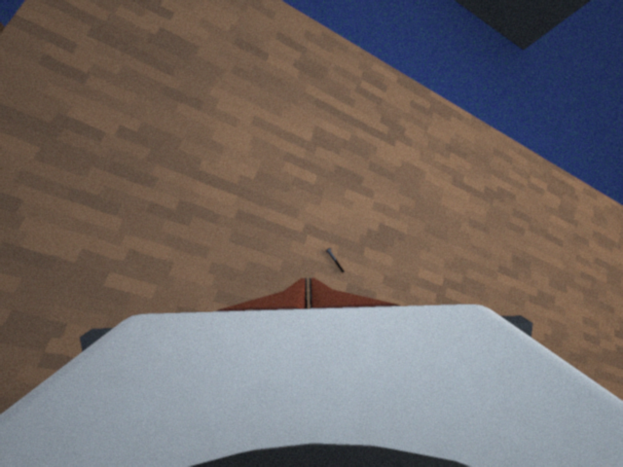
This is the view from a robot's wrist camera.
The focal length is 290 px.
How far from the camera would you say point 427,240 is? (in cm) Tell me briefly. The distance from the camera to point 427,240 is 28.1cm.
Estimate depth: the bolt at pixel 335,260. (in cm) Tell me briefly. The z-distance from the camera to the bolt at pixel 335,260 is 24.1cm.
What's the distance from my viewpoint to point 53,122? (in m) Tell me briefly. Point 53,122 appears at a camera distance of 0.192m.
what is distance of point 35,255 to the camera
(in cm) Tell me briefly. The depth of point 35,255 is 17.8cm.
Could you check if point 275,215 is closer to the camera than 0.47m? Yes
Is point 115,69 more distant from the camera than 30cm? No
